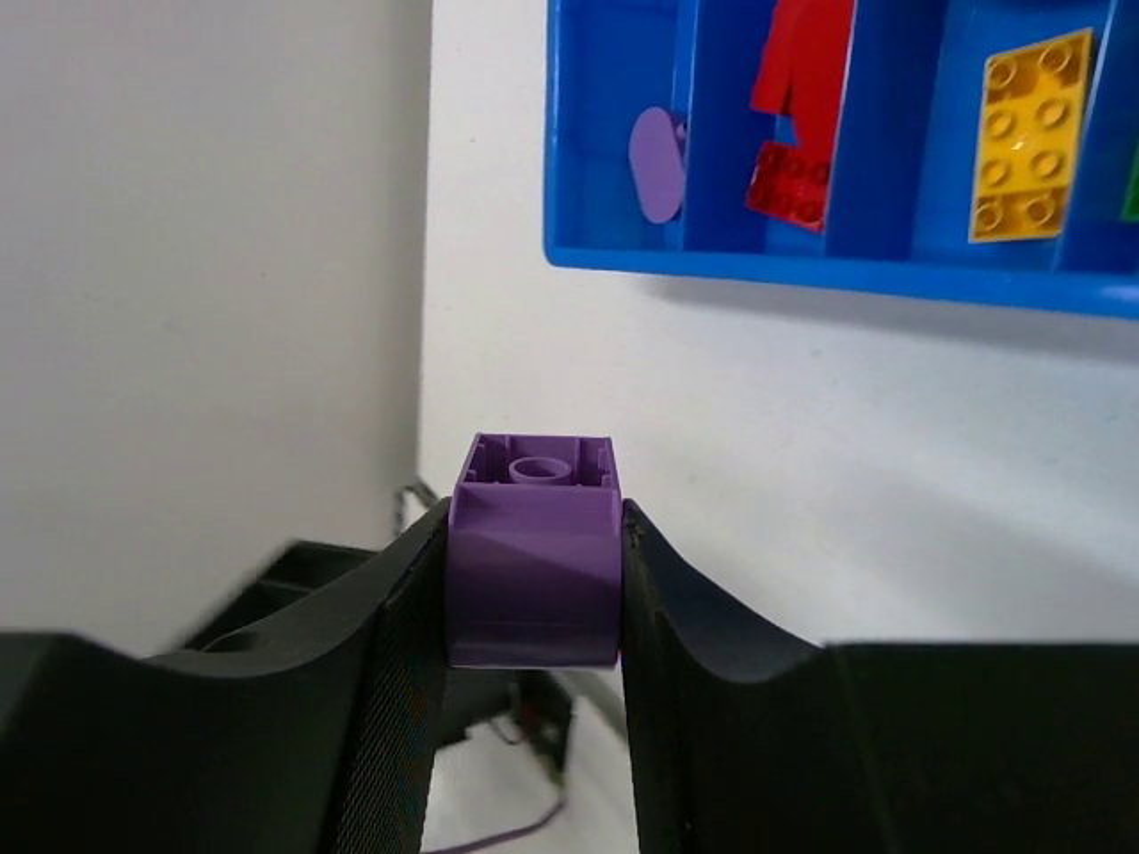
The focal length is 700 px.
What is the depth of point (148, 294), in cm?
67.8
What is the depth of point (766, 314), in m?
0.37
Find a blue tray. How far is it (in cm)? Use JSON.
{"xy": [627, 57], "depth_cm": 38.4}
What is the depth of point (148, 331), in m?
0.69
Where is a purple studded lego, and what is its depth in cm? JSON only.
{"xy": [536, 502], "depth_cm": 13.1}
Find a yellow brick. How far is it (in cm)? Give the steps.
Pixel: (1034, 98)
Opposite edges: (1019, 238), (1040, 44)
Size in the image = √((1040 - 1019)² + (238 - 44)²) = 195 px
Real size ≈ 6.3 cm
Distance = focal length × real size / size in the image = 700 × 6.3 / 195 = 22.6 cm
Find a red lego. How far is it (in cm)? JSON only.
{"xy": [789, 178], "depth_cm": 31.9}
